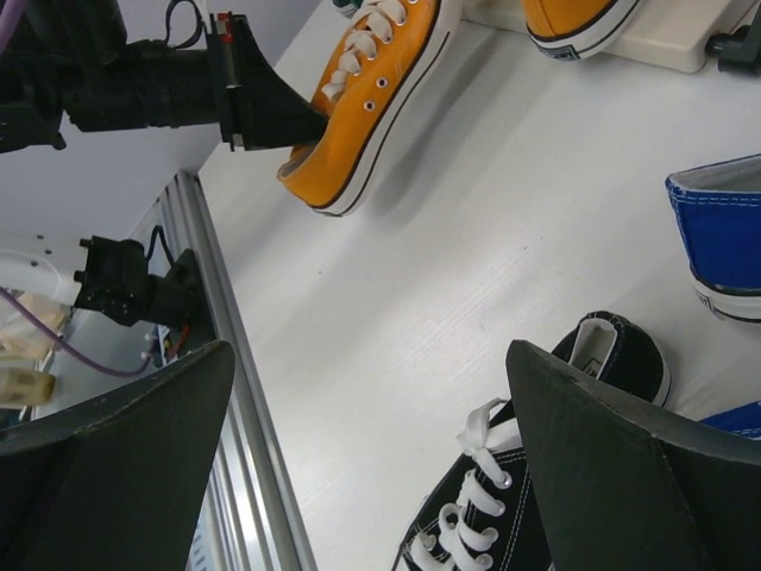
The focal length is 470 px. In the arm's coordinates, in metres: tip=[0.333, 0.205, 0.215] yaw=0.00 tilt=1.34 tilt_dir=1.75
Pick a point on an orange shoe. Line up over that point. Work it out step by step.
Orange shoe: pixel (392, 46)
Where the gripper would land: (563, 421)
Gap right in the picture ≈ -0.054 m
Gap up in the picture ≈ 0.270 m
Picture right, in the arm's axes = (cos(yaw), sin(yaw)) = (cos(0.00), sin(0.00)) = (1.000, 0.000)
Picture up, in the arm's axes = (-sin(yaw), cos(yaw)) = (0.000, 1.000)
Move = gap right * picture right + gap up * picture up = -0.054 * (1.000, 0.000) + 0.270 * (0.000, 1.000) = (-0.054, 0.270) m
New position = tip + move = (0.333, 0.205) + (-0.054, 0.270) = (0.279, 0.475) m
Distance to move = sqrt((-0.054)^2 + 0.270^2) = 0.275 m
Lined up already (within 0.02 m)? 0.275 >= 0.02, so no
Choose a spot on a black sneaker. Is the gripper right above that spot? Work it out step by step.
Black sneaker: pixel (479, 524)
Where the gripper would land: (563, 421)
Gap right in the picture ≈ -0.031 m
Gap up in the picture ≈ -0.057 m
Picture right, in the arm's axes = (cos(yaw), sin(yaw)) = (cos(0.00), sin(0.00)) = (1.000, 0.000)
Picture up, in the arm's axes = (-sin(yaw), cos(yaw)) = (0.000, 1.000)
Move = gap right * picture right + gap up * picture up = -0.031 * (1.000, 0.000) + (-0.057) * (0.000, 1.000) = (-0.031, -0.057) m
New position = tip + move = (0.333, 0.205) + (-0.031, -0.057) = (0.302, 0.148) m
Distance to move = sqrt((-0.031)^2 + (-0.057)^2) = 0.065 m
Lined up (within 0.02 m)? 0.065 >= 0.02, so no
